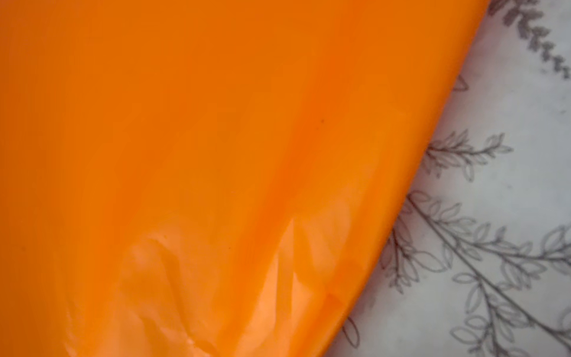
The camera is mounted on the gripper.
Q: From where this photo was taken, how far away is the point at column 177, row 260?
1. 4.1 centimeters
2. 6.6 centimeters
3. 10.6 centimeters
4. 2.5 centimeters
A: 3
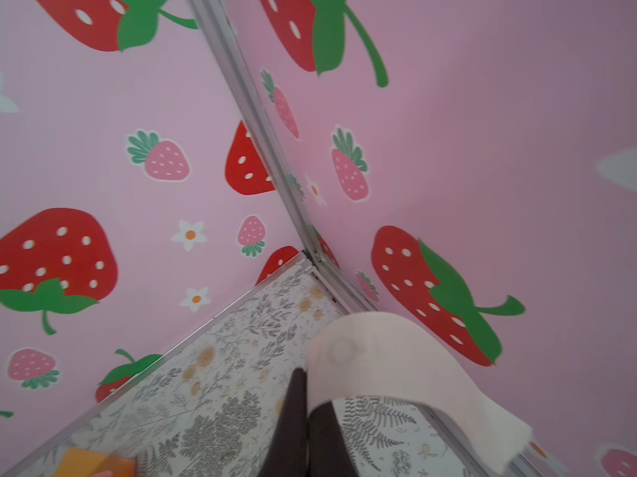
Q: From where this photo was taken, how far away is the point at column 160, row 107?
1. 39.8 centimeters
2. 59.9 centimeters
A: 1
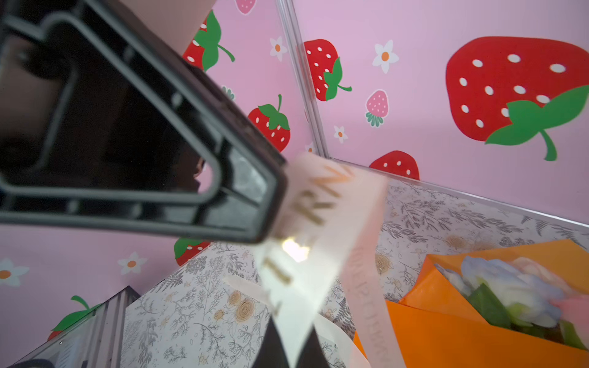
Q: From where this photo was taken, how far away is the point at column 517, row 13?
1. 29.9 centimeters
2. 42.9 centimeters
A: 1
